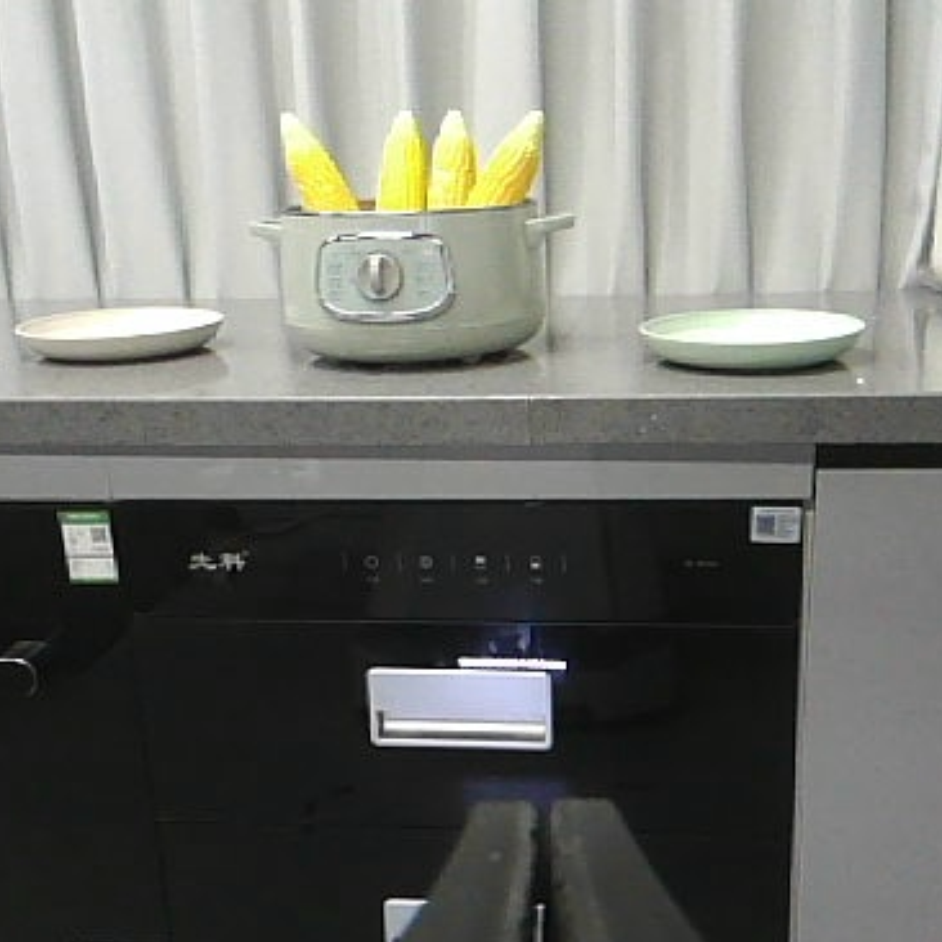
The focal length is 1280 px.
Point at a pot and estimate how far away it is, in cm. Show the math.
Position in the image: (382, 284)
Endpoints: (281, 288), (543, 279)
Size in pixels = sqrt((543 - 281)^2 + (288 - 279)^2) = 262 px
Physical size: about 23.6 cm
Depth = focal length * physical size / size in pixels = 1280 * 23.6 / 262 = 115.3 cm
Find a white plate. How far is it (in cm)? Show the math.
Position in the image: (124, 346)
Endpoints: (16, 333), (214, 333)
Size in pixels = 214 - 16 = 198 px
Physical size: about 18.6 cm
Depth = focal length * physical size / size in pixels = 1280 * 18.6 / 198 = 120.2 cm
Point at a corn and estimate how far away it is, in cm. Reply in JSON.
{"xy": [315, 168], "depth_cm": 117.8}
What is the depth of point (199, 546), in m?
1.098
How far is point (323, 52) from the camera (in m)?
1.540
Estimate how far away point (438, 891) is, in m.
0.096
